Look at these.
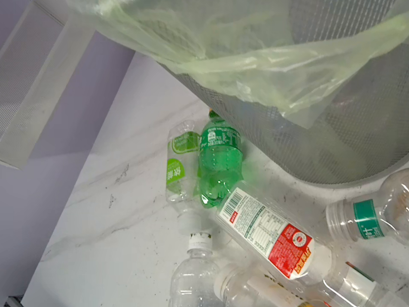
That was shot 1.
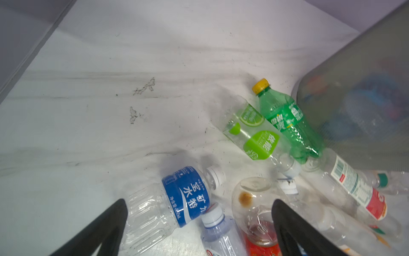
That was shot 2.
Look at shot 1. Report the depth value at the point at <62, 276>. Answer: roughly 599 mm
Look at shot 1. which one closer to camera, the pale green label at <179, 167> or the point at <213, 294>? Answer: the point at <213, 294>
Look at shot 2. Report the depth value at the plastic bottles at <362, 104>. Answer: roughly 231 mm
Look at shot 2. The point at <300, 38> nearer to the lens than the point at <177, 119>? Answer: nope
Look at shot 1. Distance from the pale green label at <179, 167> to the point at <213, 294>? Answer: roughly 172 mm
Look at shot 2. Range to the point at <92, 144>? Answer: roughly 223 mm
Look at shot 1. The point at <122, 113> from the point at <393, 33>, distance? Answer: roughly 681 mm
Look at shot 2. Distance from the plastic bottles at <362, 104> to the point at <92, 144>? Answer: roughly 433 mm
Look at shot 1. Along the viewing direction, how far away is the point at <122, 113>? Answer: roughly 740 mm
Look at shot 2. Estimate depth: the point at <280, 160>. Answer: roughly 231 mm
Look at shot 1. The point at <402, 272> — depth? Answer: roughly 247 mm
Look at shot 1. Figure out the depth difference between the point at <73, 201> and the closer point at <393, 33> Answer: roughly 585 mm
